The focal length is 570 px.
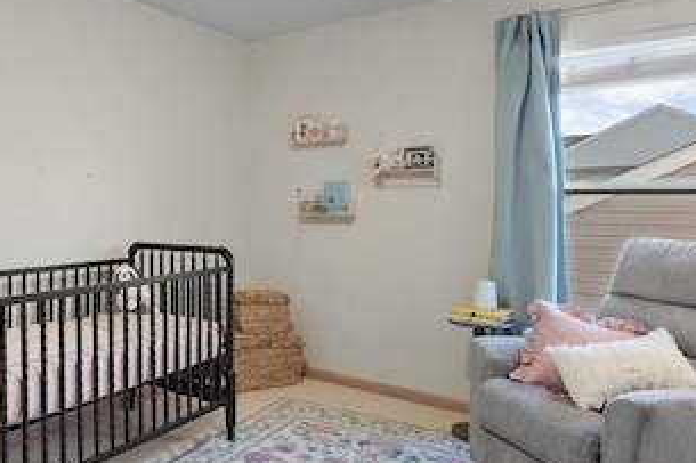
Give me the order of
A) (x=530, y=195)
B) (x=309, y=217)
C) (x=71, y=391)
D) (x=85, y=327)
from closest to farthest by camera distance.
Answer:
(x=71, y=391), (x=85, y=327), (x=530, y=195), (x=309, y=217)

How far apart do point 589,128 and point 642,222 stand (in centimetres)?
52

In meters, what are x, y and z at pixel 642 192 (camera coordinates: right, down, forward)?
(1.34, -0.20, 3.29)

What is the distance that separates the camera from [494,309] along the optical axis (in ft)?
10.4

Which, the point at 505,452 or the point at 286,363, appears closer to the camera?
the point at 505,452

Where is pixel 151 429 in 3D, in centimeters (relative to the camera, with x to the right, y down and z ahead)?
(-88, 88, 242)

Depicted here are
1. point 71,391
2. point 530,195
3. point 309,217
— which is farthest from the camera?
point 309,217

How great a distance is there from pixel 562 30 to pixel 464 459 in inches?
85.5

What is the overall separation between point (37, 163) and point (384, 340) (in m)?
2.31

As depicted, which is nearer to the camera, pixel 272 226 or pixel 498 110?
pixel 498 110

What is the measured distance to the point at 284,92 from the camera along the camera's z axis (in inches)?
157

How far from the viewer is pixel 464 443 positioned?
9.96 feet

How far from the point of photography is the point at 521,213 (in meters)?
3.31

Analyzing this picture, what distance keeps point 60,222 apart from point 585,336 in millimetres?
2365

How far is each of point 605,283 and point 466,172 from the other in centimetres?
87

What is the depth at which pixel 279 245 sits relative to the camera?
4.06 metres

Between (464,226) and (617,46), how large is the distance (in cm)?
114

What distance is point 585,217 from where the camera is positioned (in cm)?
339

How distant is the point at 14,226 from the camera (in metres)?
2.42

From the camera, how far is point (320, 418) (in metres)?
3.19

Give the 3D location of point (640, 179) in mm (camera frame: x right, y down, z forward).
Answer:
(1335, -265, 3293)

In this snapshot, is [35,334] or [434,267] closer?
[35,334]

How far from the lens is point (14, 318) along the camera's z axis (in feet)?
7.97
